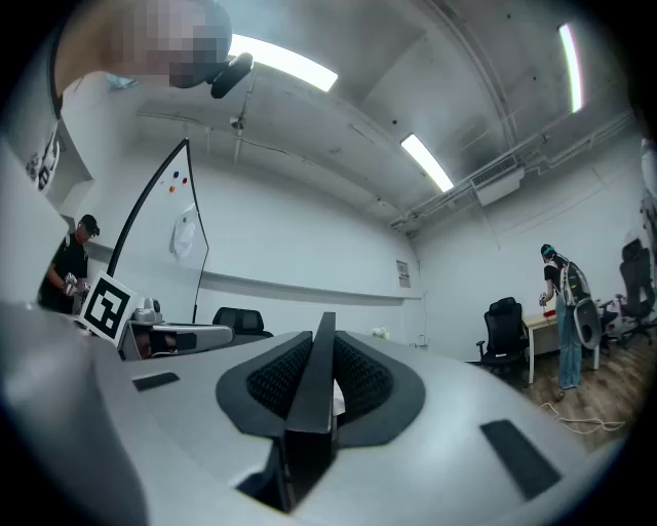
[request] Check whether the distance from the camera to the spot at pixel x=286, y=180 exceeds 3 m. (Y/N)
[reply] N
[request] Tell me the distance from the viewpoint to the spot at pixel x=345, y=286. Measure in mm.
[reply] about 2095 mm
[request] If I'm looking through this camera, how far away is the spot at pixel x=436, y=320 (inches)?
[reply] about 106.9 in
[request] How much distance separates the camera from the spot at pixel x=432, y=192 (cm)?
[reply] about 258.5 cm
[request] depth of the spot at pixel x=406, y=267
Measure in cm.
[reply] about 308.3 cm
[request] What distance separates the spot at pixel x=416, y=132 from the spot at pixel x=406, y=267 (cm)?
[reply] about 249.3 cm
